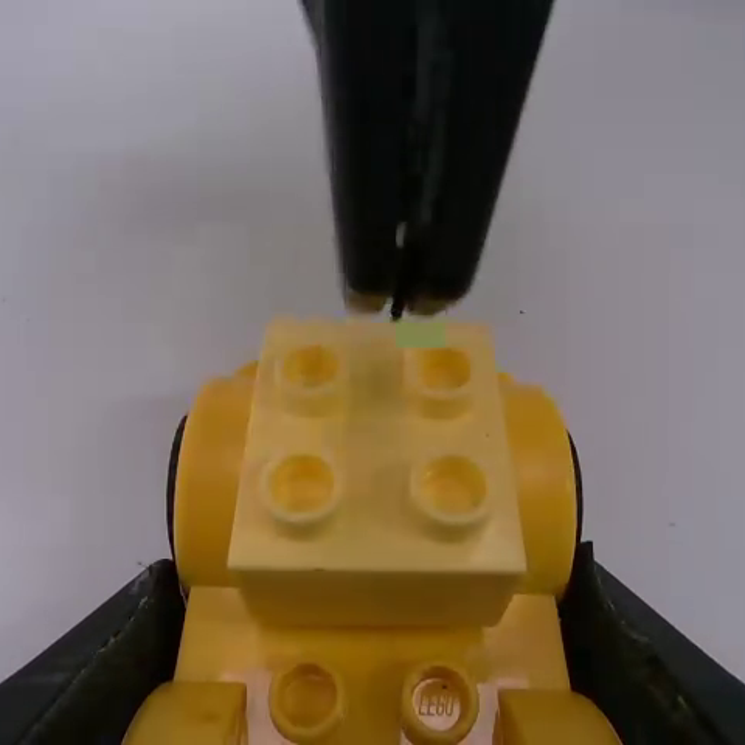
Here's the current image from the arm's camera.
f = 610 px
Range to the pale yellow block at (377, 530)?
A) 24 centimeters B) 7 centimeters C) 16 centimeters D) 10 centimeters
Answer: B
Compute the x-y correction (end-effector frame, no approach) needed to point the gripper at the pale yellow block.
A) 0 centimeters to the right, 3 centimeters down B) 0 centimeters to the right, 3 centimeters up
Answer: B
